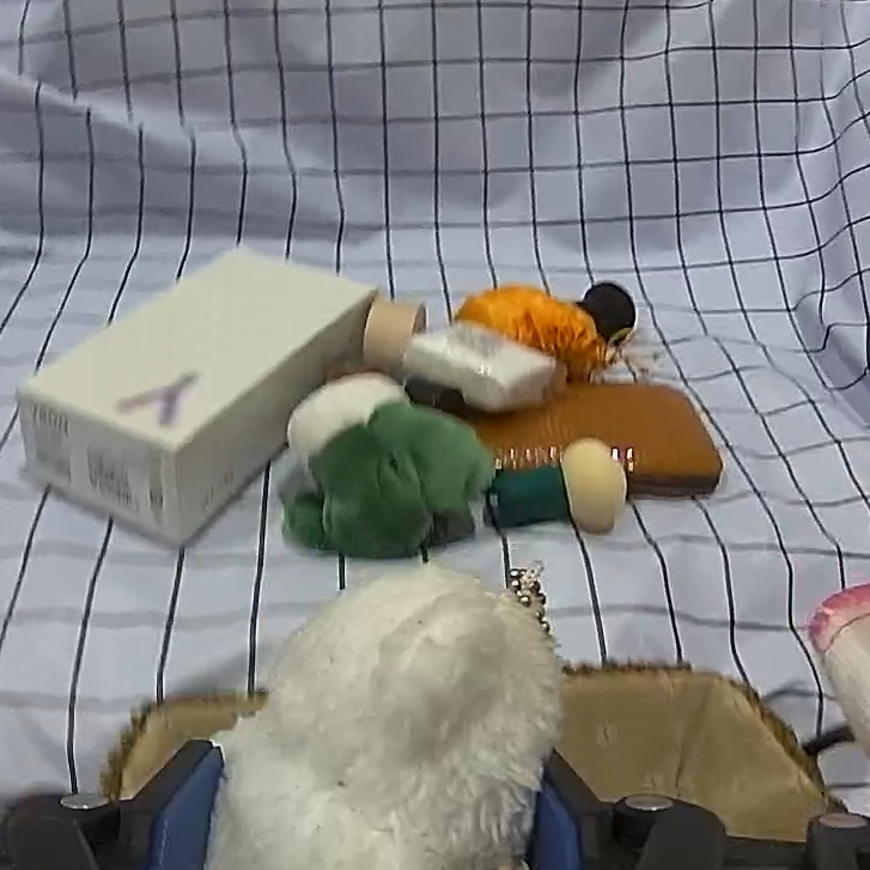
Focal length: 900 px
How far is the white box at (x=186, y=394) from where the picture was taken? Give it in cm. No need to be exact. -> The white box at (x=186, y=394) sits about 37 centimetres away.
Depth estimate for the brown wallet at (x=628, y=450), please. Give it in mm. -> The camera is 419 millimetres from the brown wallet at (x=628, y=450).
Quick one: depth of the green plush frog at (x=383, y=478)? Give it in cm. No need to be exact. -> Estimated at 36 centimetres.
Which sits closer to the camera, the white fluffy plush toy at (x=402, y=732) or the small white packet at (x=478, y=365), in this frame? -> The white fluffy plush toy sits closer.
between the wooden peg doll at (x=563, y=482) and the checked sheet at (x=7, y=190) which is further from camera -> The checked sheet, I'd say.
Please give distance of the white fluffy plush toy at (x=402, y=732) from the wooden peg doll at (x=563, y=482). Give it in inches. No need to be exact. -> Best guess: 11 inches.
